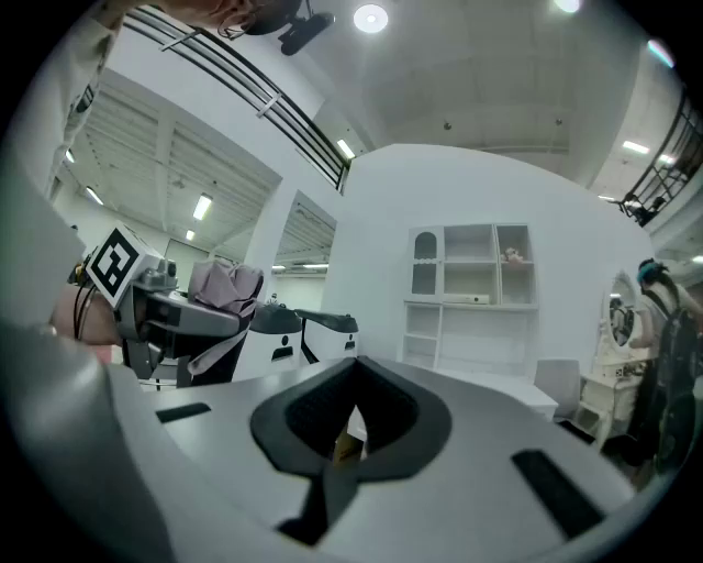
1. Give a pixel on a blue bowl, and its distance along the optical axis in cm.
There isn't a blue bowl in this view.
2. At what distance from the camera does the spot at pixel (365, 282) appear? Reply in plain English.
The distance between the camera and the spot at pixel (365, 282) comes out to 186 cm.
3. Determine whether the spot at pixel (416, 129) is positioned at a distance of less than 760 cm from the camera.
Yes.
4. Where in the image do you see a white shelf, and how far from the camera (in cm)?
(472, 286), 121 cm
